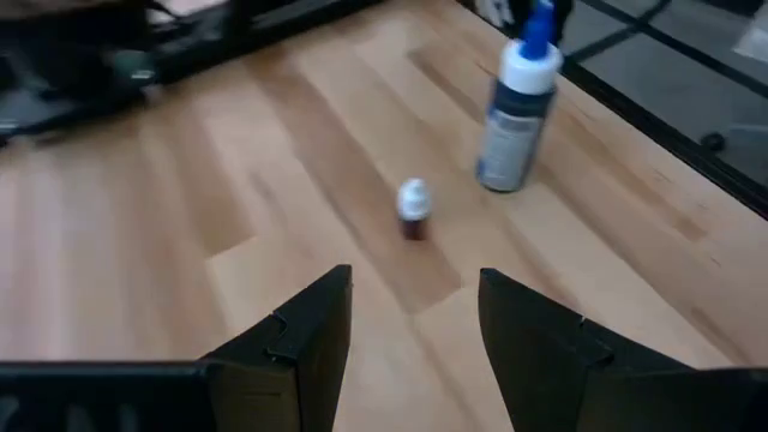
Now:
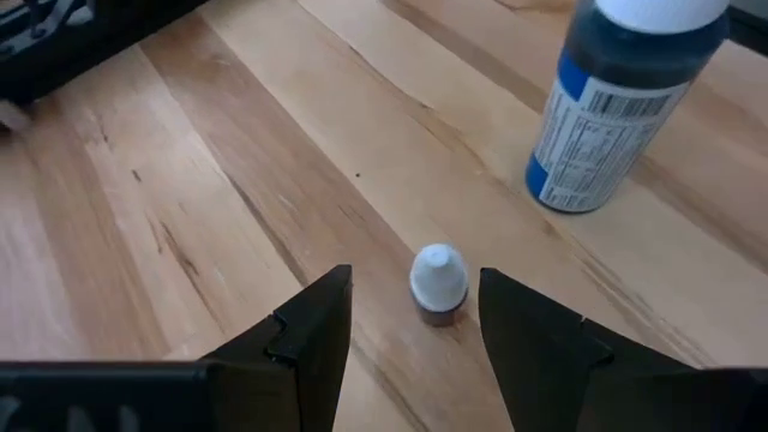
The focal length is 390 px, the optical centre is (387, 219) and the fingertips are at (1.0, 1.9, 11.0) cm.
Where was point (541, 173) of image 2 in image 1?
[482, 164]
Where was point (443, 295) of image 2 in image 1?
[417, 209]
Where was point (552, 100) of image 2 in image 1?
[486, 121]
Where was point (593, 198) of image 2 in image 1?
[507, 180]
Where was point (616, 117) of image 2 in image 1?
[511, 131]
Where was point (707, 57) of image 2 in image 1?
[548, 105]
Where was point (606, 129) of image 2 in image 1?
[508, 137]
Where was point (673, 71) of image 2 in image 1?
[534, 109]
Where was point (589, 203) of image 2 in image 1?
[506, 184]
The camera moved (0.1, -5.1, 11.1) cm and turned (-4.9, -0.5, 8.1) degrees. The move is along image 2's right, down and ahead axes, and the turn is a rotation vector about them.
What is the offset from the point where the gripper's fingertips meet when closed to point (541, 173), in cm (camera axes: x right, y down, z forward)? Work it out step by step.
Same point in image 1: (482, 164)
Lens distortion: small
Corrected for the turn = (482, 164) rotated by (4.9, 0.5, -8.1) degrees = (476, 116)
Disparity in x = 476 - 541 = -65 px
Pixels from centre = 476 - 387 = 89 px
Depth = (focal length × move right - pixels from centre × move ahead) / disparity = (390 × 0.1 - 89 × 11.1) / (-65) = (39 - 987.9) / (-65) = -948.9 / (-65) = 14.6 cm
Right of the camera = (x - centre x) × depth / focal length = (541 - 387) × 14.6 / 390 = 5.8 cm
Down from the camera = (y - centre y) × depth / focal length = (173 - 219) × 14.6 / 390 = -1.7 cm
From the fingertips = (right, down, depth) - fingertips = (5.8, -1.7, 14.6) - (1.0, 1.9, 11.0) = (4.8, -3.6, 3.6) cm
Between the fingers? no
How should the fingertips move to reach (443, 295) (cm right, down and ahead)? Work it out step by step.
Same point in image 1: (417, 209)
Lens distortion: small
Corrected for the turn = (417, 209) rotated by (4.9, 0.5, -8.1) degrees = (417, 171)
Disparity in y = 171 - 295 = -124 px
Pixels from centre = 171 - 219 = -48 px
Depth = (focal length × move down - pixels from centre × move ahead) / disparity = (390 × (-5.1) - (-48) × 11.1) / (-124) = (-1989 - (-532.8)) / (-124) = -1456.2 / (-124) = 11.7 cm
Right of the camera = (x - centre x) × depth / focal length = (443 - 387) × 11.7 / 390 = 1.7 cm
Down from the camera = (y - centre y) × depth / focal length = (295 - 219) × 11.7 / 390 = 2.3 cm
From the fingertips = (right, down, depth) - fingertips = (1.7, 2.3, 11.7) - (1.0, 1.9, 11.0) = (0.7, 0.4, 0.7) cm
Between the fingers? maybe
